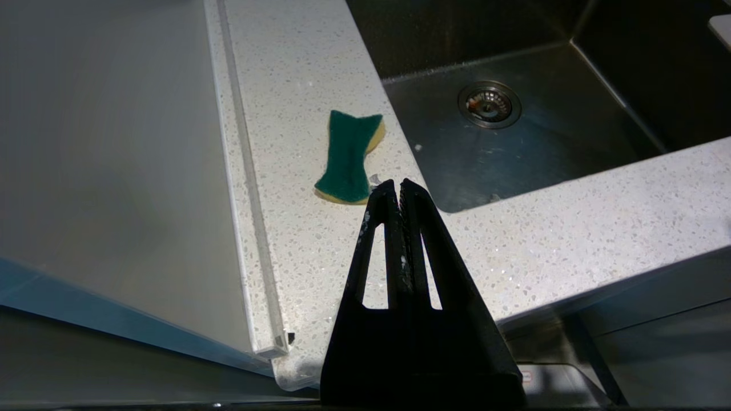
<question>I'm checking: the point at (289,245) further than 6 inches from the camera?</question>
<answer>yes</answer>
<question>Depth of the point at (309,311) from the viewer in inches?</question>
<answer>11.0 inches</answer>
<question>Between the point at (533,247) and the point at (609,392), which is nearer the lens?</question>
<answer>the point at (533,247)</answer>
